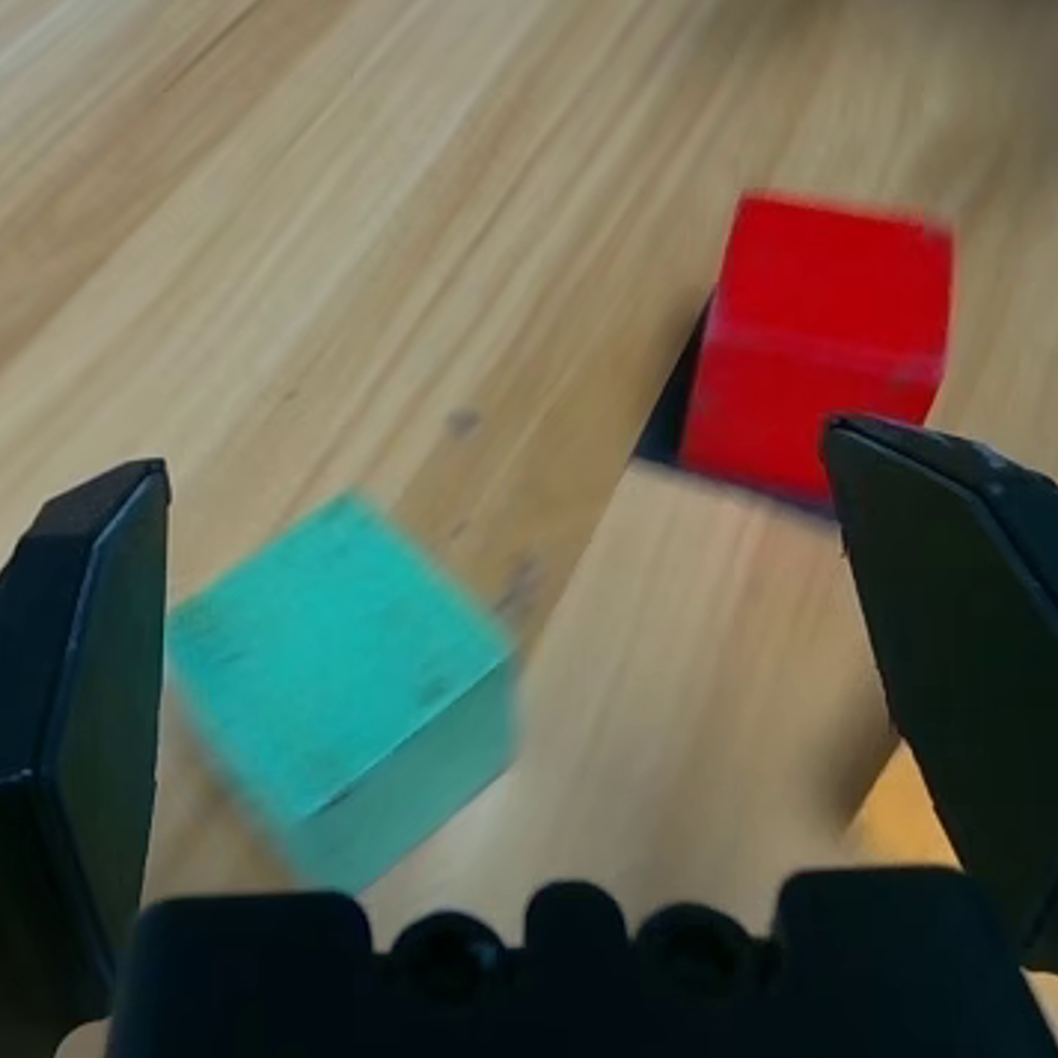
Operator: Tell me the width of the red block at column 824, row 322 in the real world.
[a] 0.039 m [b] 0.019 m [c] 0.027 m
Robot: a
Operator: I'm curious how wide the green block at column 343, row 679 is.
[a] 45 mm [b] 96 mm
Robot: a
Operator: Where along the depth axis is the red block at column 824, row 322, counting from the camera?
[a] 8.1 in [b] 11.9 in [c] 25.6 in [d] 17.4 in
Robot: a
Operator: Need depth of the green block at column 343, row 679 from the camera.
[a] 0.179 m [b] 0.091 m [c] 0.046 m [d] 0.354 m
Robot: a
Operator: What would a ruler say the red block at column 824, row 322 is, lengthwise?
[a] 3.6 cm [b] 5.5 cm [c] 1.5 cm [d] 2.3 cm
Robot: b
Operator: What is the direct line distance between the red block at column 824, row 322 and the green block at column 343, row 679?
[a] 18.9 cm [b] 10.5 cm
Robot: b
